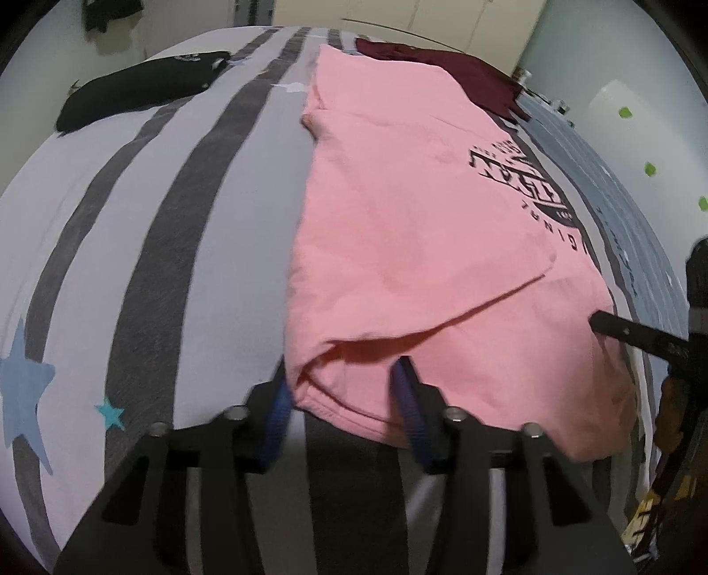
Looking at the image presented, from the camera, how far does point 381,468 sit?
9.8 centimetres

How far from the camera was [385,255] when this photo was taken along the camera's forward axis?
5.21 inches

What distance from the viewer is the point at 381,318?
10.8 cm

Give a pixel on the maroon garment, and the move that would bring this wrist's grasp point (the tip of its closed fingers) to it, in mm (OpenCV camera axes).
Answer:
[481,77], offset (331, -558, 326)

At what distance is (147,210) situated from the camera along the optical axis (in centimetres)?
13.9

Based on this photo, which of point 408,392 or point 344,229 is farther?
point 344,229

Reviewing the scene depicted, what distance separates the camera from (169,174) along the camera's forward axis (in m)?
0.158

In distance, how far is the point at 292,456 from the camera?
0.312ft

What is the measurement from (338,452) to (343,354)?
43 mm

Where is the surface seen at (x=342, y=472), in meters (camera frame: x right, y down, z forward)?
(-0.002, 0.076, 0.095)

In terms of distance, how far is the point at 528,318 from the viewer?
0.142 m

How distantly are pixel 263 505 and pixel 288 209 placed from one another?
0.157 meters

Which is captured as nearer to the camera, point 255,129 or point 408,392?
point 408,392

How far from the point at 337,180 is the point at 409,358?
0.109 meters

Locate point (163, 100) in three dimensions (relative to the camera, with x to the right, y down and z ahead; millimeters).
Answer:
(-236, -242, 223)

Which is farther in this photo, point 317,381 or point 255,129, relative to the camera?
point 255,129

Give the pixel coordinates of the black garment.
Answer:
[137,89]

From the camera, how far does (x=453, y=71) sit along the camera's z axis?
45.3 centimetres

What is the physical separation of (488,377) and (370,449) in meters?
0.067
